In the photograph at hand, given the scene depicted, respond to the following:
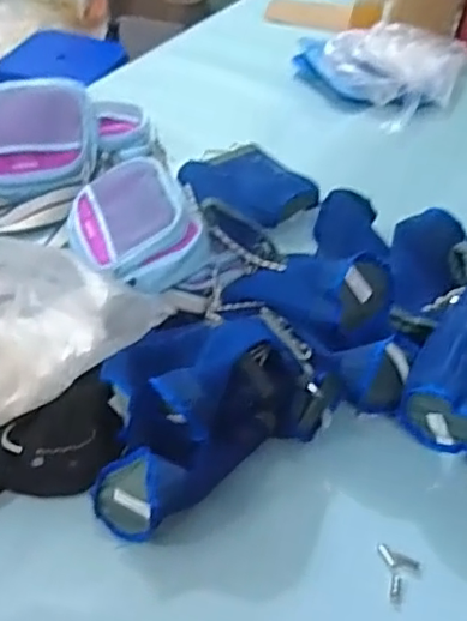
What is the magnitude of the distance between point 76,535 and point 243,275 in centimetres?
41.7

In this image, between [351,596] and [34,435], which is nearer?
[351,596]

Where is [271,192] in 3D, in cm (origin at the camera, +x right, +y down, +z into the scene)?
(5.5, -17.4, 112.4)

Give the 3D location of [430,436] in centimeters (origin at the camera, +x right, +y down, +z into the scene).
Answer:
(21.2, 14.1, 77.1)

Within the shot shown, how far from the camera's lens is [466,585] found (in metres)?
0.692

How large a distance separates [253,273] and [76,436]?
1.096ft

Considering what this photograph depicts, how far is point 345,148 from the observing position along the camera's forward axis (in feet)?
4.375

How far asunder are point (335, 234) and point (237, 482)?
1.271ft

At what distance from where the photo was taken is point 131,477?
27.36 inches

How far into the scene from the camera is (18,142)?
1107mm

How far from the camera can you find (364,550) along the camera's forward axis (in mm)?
709

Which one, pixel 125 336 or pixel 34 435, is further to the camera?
pixel 125 336

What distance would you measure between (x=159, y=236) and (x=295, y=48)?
2.703 feet

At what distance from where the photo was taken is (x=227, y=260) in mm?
934

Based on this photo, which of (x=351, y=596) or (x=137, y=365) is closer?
(x=351, y=596)

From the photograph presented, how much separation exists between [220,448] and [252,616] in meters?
0.185

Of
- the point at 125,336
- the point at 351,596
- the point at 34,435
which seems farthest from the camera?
the point at 125,336

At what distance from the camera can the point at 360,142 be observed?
1.352 meters

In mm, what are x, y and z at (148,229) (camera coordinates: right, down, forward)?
(-112, -99, 911)

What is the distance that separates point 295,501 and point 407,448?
0.159m

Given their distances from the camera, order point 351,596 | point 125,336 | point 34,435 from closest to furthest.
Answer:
1. point 351,596
2. point 34,435
3. point 125,336

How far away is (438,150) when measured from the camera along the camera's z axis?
52.59 inches

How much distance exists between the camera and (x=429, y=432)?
30.16 inches
